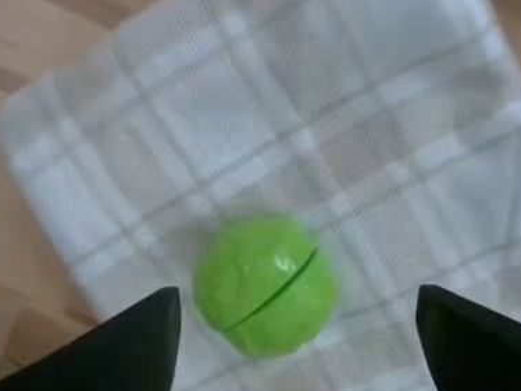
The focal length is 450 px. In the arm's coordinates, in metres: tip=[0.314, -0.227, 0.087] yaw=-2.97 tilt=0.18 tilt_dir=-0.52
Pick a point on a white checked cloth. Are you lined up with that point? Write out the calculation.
White checked cloth: at (316, 99)
Where the gripper would land: (312, 243)
Error right in the image: about -0.001 m
Error up in the image: about 0.049 m
Image right, in the arm's axes = (cos(yaw), sin(yaw)) = (cos(-2.97), sin(-2.97)) = (-0.985, -0.171)
Image up, in the arm's axes = (-sin(yaw), cos(yaw)) = (0.171, -0.985)
Move = error right * image right + error up * image up = -0.001 * (-0.985, -0.171) + 0.049 * (0.171, -0.985) = (0.009, -0.048) m
Goal = tip + move = (0.314, -0.227) + (0.009, -0.048) = (0.323, -0.275) m
Length of the move = sqrt(0.009^2 + (-0.048)^2) = 0.049 m
Lined up (within 0.02 m)? 0.049 >= 0.02, so no
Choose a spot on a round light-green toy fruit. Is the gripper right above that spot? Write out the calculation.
Round light-green toy fruit: at (267, 295)
Where the gripper would land: (312, 243)
Error right in the image: about -0.014 m
Error up in the image: about -0.015 m
Image right, in the arm's axes = (cos(yaw), sin(yaw)) = (cos(-2.97), sin(-2.97)) = (-0.985, -0.171)
Image up, in the arm's axes = (-sin(yaw), cos(yaw)) = (0.171, -0.985)
Move = error right * image right + error up * image up = -0.014 * (-0.985, -0.171) + (-0.015) * (0.171, -0.985) = (0.011, 0.017) m
Goal = tip + move = (0.314, -0.227) + (0.011, 0.017) = (0.325, -0.210) m
Length of the move = sqrt(0.011^2 + 0.017^2) = 0.02025 m
Lined up (within 0.02 m)? 0.02025 >= 0.02, so no
